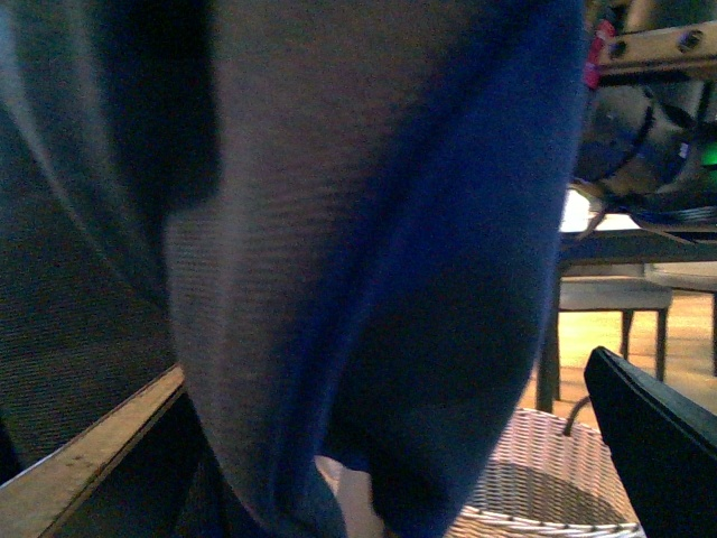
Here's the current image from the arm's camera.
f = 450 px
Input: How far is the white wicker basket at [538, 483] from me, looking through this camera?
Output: 654 mm, roughly.
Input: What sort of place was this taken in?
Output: It looks like an indoor room with a table and a chair.
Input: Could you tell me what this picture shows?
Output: A dark blue and grey piece of fabric hangs close to the camera in a room, with a pale woven basket, a chair and a cluttered table behind it.
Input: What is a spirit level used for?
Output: A spirit level is used to check whether a surface is perfectly horizontal or vertical.
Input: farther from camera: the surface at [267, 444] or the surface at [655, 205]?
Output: It would be the surface at [655, 205].
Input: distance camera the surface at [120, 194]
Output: It's 65 mm away.
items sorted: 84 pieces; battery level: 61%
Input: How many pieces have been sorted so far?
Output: So far, 84 pieces have been sorted.
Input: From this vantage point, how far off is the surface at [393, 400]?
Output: Roughly 85 mm from the viewpoint.
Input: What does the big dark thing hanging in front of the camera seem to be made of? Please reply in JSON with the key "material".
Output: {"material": "fabric"}
